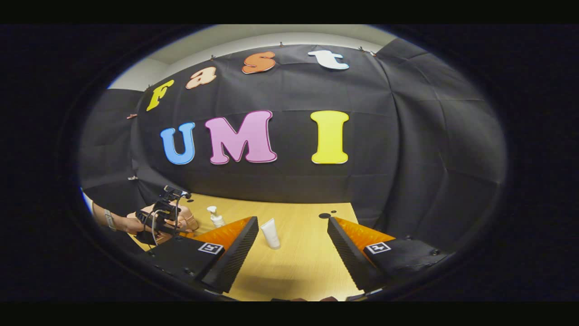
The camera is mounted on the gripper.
pixel x=301, y=140 distance from lens (centimeters): 59.3
camera depth of pixel x=266, y=263 (centimeters): 33.0
pixel x=274, y=165 camera range (centimeters): 65.1
